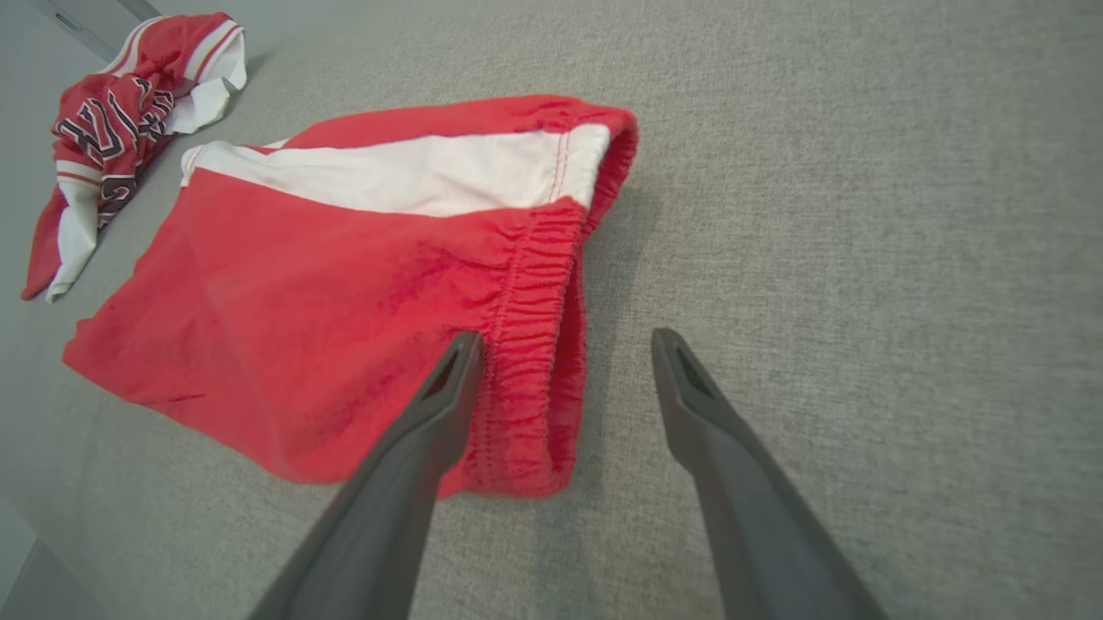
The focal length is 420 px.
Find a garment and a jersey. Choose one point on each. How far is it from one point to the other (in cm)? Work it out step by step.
Garment: pixel (345, 294), depth: about 14.7 cm
Jersey: pixel (113, 113), depth: about 32.8 cm
Difference across the image: about 32.7 cm
Depth difference = 32.8 - 14.7 = 18.1 cm
Total distance = sqrt(difference across the image^2 + depth difference^2) = sqrt(32.7^2 + 18.1^2) = 37.4 cm
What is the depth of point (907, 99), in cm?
13.0
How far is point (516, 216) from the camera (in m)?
0.123
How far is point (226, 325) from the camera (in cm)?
17.2
